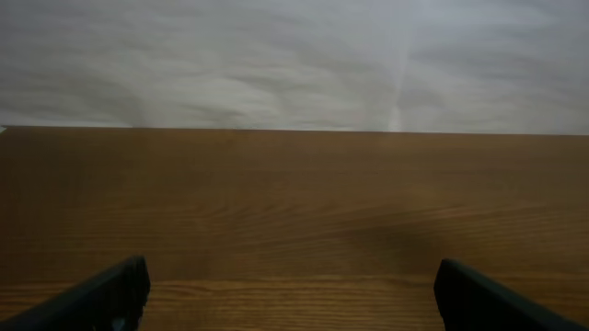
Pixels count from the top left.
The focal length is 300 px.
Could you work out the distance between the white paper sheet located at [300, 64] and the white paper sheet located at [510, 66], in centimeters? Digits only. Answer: 43.0
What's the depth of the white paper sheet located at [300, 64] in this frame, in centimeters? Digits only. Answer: 58.7
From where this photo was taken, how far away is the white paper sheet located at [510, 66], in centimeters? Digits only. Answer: 60.4
